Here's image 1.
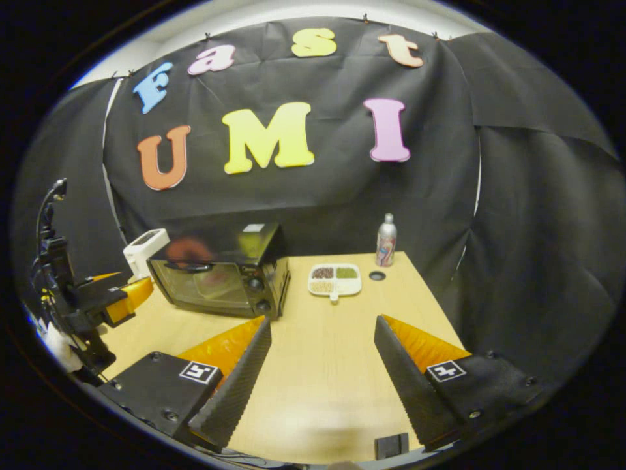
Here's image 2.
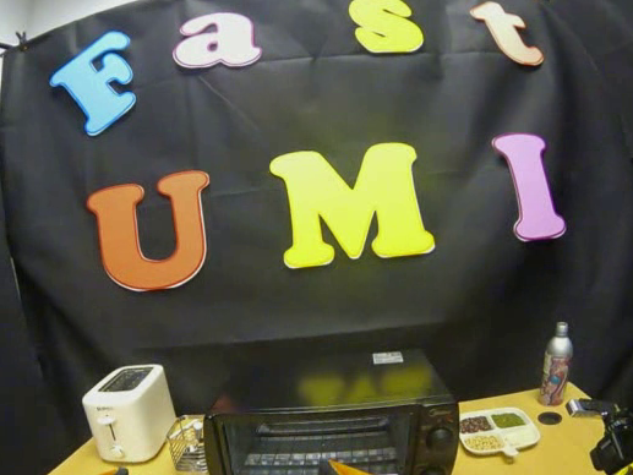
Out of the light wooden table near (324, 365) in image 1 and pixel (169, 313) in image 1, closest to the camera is the light wooden table near (324, 365) in image 1.
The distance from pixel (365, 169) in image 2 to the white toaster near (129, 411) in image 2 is 72.4 centimeters.
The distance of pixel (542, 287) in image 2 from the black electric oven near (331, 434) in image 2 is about 62.0 centimeters.
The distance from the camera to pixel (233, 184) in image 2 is 85.1 centimeters.
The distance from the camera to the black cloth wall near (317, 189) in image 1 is 74.4 centimeters.
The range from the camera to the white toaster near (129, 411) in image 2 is 52.6 centimeters.
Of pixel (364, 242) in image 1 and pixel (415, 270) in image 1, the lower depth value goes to pixel (415, 270) in image 1.
